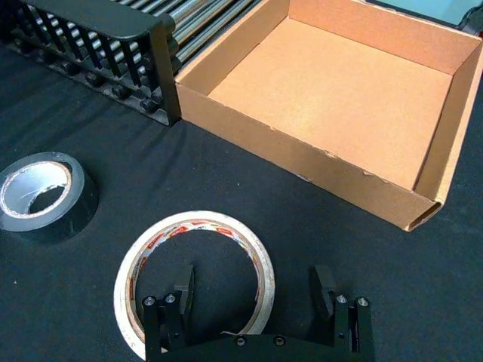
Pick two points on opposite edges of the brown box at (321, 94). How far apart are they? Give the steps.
Physical span ≈ 20.2 cm
Edges: (199, 55), (461, 140)
Span in pixels = √((461 − 199)² + (140 − 55)²) = 275 px
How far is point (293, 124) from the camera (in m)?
0.255
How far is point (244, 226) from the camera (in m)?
0.200
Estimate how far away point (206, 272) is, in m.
0.188
